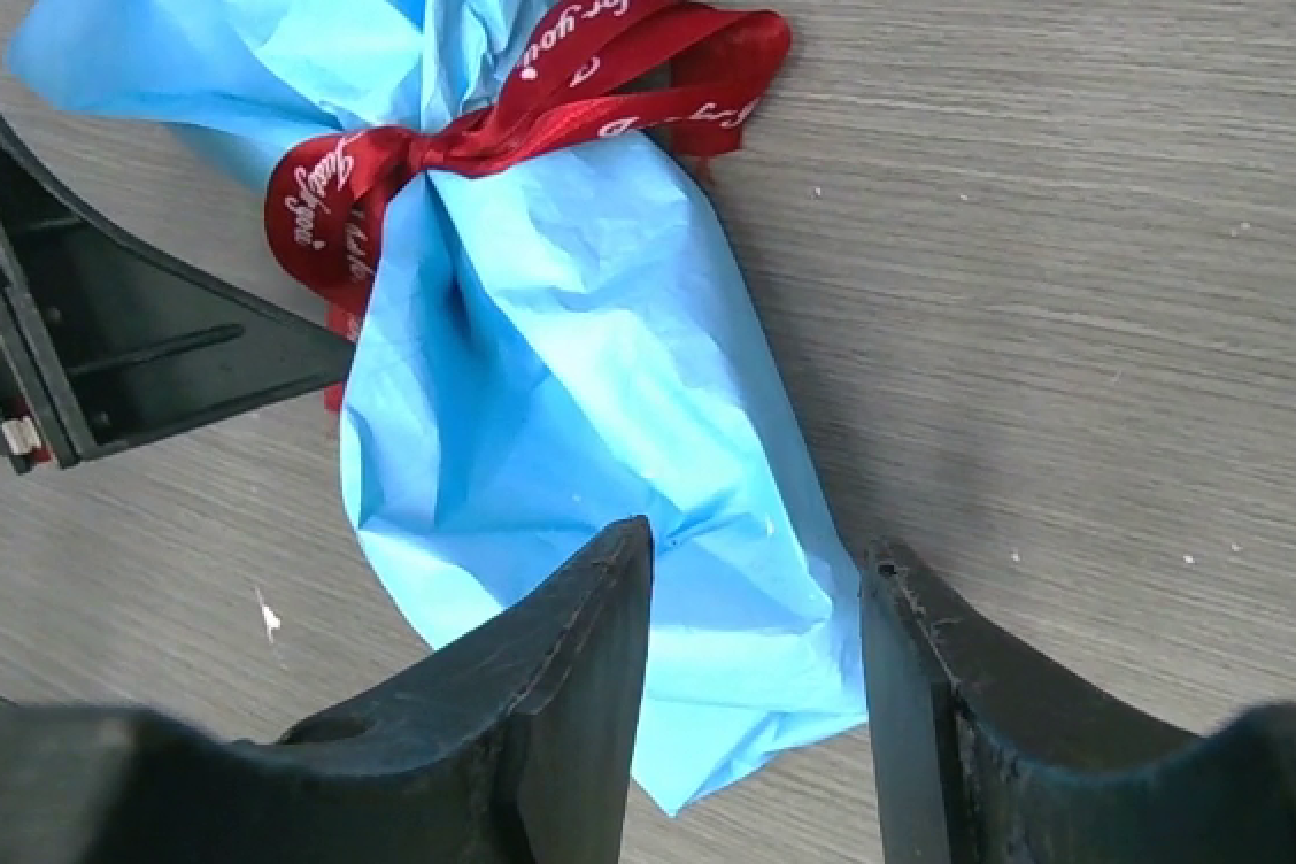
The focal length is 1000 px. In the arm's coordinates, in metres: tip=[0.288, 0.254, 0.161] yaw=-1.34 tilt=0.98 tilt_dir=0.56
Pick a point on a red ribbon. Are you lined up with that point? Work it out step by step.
Red ribbon: pixel (619, 28)
Spot straight below the gripper: (984, 516)
Gap right in the image ≈ -0.093 m
Gap up in the image ≈ 0.138 m
Image right, in the arm's axes = (cos(yaw), sin(yaw)) = (cos(-1.34), sin(-1.34)) = (0.229, -0.973)
Image up, in the arm's axes = (-sin(yaw), cos(yaw)) = (0.973, 0.229)
Move = gap right × image right + gap up × image up = -0.093 × (0.229, -0.973) + 0.138 × (0.973, 0.229) = (0.113, 0.122) m
Goal = tip + move = (0.288, 0.254) + (0.113, 0.122) = (0.401, 0.376) m
Distance to move = √(0.113² + 0.122²) = 0.166 m
Lined up (within 0.02 m)? 0.166 ≥ 0.02, so no
